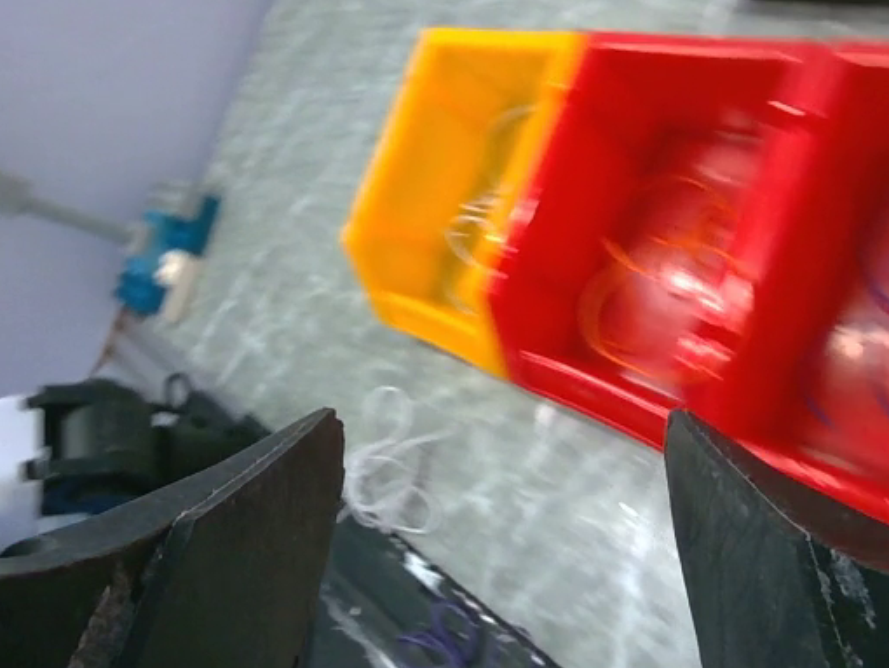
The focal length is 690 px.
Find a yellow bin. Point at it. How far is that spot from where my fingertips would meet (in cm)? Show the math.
Where the fingertips would meet: at (503, 423), depth ≈ 14.9 cm
Yellow bin: at (473, 115), depth ≈ 44.6 cm
Forward = object depth − fingertip depth = 44.6 − 14.9 = 29.7 cm
Right of the fingertips ≈ -3.0 cm
Down from the fingertips ≈ -16.4 cm
Straight-line distance = √(forward² + right² + down²) = √(29.7² + (-3.0)² + (-16.4)²) = 34.1 cm
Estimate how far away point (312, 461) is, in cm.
12.6
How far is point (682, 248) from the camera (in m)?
0.369
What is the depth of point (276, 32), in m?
0.687
